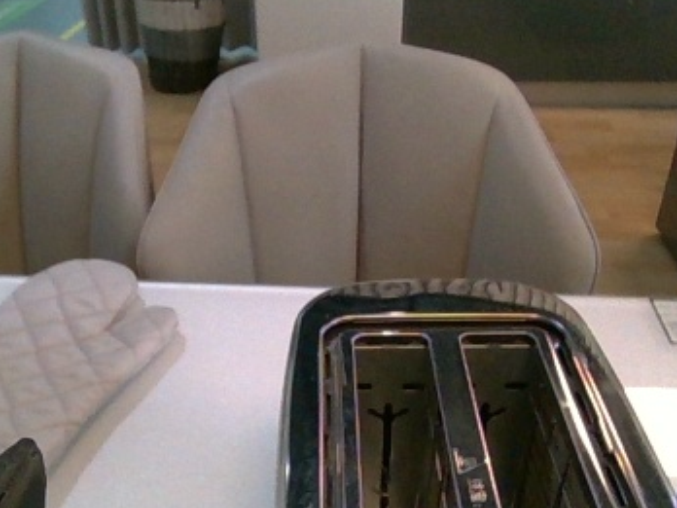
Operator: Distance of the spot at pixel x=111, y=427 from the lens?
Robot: 23.3 in
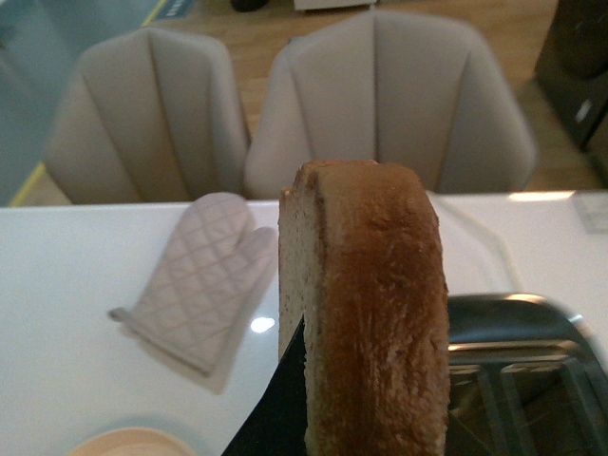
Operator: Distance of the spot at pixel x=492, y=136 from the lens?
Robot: 24.9 in
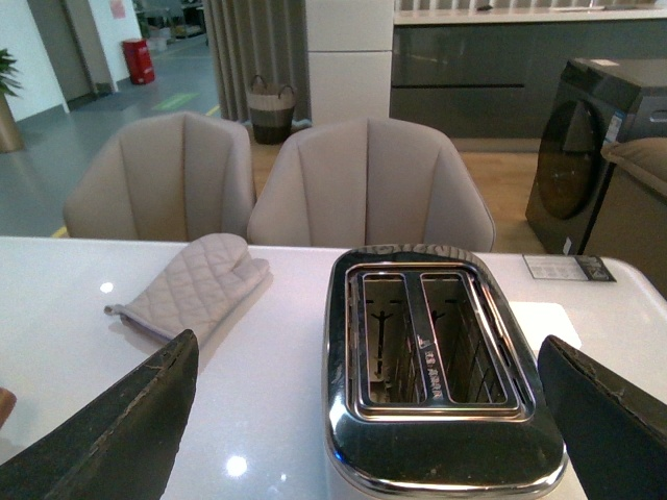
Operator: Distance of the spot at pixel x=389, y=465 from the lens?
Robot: 9.1 in
